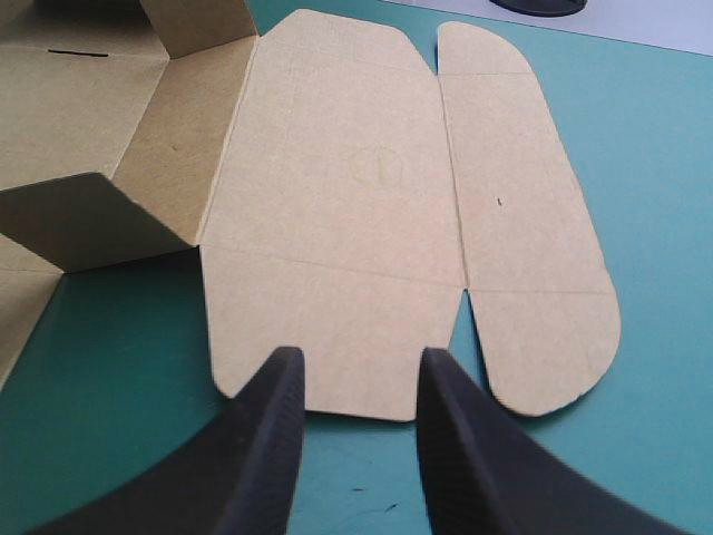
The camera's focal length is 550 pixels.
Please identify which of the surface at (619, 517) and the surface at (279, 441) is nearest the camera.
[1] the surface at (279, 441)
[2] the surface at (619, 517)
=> 2
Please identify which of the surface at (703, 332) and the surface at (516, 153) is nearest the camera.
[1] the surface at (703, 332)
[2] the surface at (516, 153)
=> 1
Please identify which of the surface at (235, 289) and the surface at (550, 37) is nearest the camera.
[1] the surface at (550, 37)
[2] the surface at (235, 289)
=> 2
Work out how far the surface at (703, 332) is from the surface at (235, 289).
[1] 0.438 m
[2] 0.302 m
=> 2
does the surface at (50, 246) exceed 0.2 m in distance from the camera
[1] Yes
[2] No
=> 1
